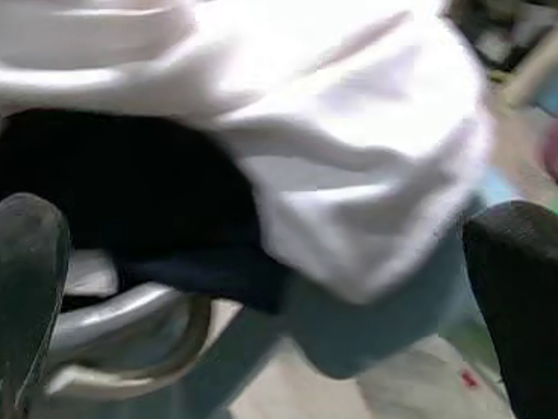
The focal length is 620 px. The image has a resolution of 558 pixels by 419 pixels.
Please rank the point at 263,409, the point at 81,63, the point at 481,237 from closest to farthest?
the point at 481,237
the point at 81,63
the point at 263,409

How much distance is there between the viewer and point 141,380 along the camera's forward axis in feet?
0.970

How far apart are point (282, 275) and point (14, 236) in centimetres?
22.1

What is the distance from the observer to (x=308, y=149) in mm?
258

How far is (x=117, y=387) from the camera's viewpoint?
0.922 feet

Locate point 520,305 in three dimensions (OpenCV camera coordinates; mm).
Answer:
(33, 13, 89)

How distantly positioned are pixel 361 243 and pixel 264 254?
0.047m

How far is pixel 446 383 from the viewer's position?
1.029 m

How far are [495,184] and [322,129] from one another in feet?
0.339

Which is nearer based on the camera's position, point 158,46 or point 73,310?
point 158,46

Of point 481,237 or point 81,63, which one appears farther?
point 81,63

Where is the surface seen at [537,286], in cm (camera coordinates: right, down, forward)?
(3.3, 1.0, 8.4)

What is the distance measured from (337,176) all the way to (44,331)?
0.598 ft

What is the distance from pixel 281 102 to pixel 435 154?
73 millimetres

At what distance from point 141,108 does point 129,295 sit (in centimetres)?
8.8

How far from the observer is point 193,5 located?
22.1cm

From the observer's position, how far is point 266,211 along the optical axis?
10.56 inches

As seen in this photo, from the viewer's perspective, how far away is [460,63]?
11.87 inches

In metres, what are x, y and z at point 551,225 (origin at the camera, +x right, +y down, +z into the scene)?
(0.037, 0.002, 0.089)

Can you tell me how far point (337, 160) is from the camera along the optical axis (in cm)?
25.9

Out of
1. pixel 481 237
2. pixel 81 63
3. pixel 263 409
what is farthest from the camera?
pixel 263 409

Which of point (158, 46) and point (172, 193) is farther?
point (172, 193)

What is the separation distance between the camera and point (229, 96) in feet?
0.786
